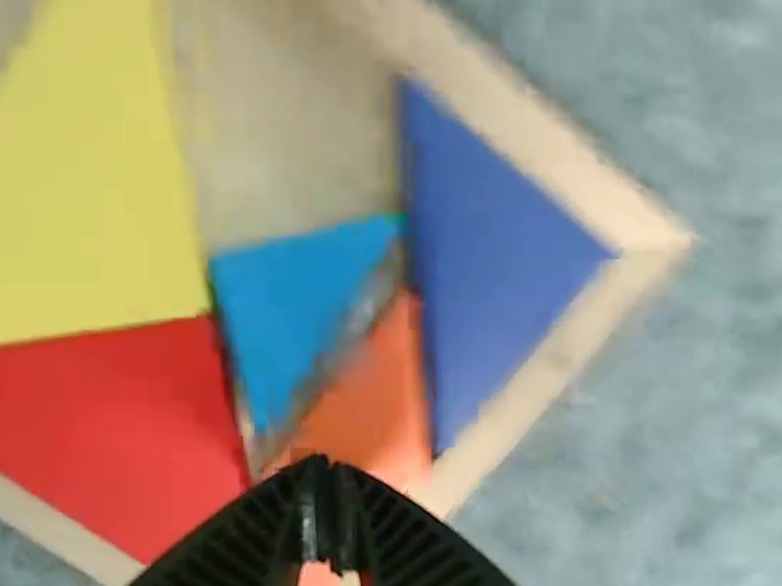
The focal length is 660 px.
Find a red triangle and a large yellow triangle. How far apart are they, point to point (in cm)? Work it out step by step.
Red triangle: at (111, 423), depth ≈ 12.7 cm
Large yellow triangle: at (55, 228), depth ≈ 11.8 cm
Gap in the image plane ≈ 3.6 cm
Depth gap = 12.7 − 11.8 = 0.9 cm
Total distance = √(gap in the image plane² + depth gap²) = √(3.6² + 0.9²) = 3.7 cm
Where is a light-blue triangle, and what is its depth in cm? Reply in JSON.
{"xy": [287, 290], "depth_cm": 12.7}
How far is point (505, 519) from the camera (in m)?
0.142
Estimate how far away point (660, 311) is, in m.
0.131
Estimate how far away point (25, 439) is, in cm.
12.7
